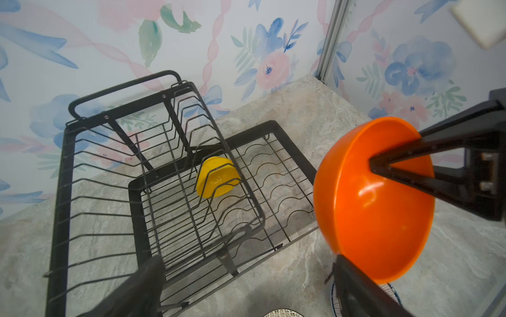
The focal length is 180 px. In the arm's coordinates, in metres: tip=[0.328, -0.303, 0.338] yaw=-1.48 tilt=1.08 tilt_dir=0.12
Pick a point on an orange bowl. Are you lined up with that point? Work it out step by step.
Orange bowl: pixel (375, 215)
Spot straight below the gripper: (253, 287)
Gap right in the picture ≈ 0.119 m
Gap up in the picture ≈ 0.045 m
Picture right, in the arm's axes = (cos(yaw), sin(yaw)) = (cos(-1.48), sin(-1.48)) = (0.091, -0.996)
Picture up, in the arm's axes = (-sin(yaw), cos(yaw)) = (0.996, 0.091)
Move = gap right × picture right + gap up × picture up = 0.119 × (0.091, -0.996) + 0.045 × (0.996, 0.091) = (0.056, -0.114) m
Target = tip + move = (0.328, -0.303) + (0.056, -0.114) = (0.384, -0.417) m
Length of the move = √(0.056² + (-0.114)²) = 0.127 m
Lined up (within 0.02 m)? 0.127 ≥ 0.02, so no
